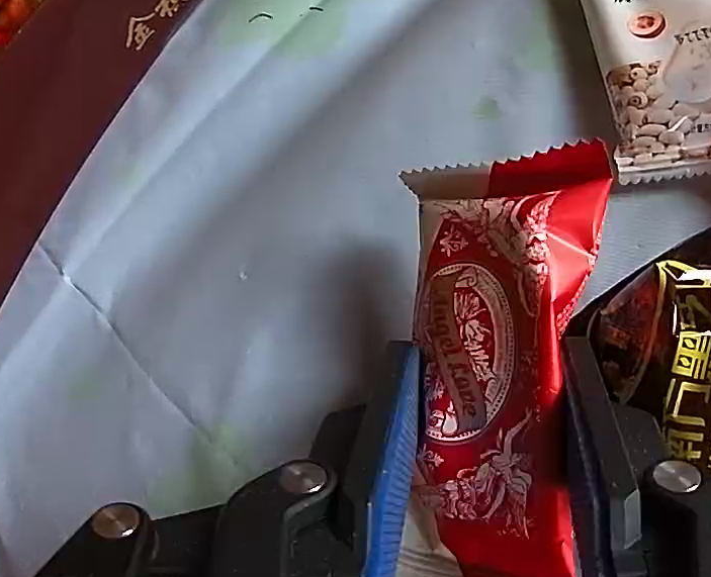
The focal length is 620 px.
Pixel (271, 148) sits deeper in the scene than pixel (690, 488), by 10.4cm.
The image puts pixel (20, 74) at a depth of 14.8cm.
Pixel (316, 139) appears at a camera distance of 17.2cm.
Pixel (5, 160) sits 15.8cm from the camera.
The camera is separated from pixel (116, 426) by 15.6cm.
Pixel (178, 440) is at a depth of 14.9cm.
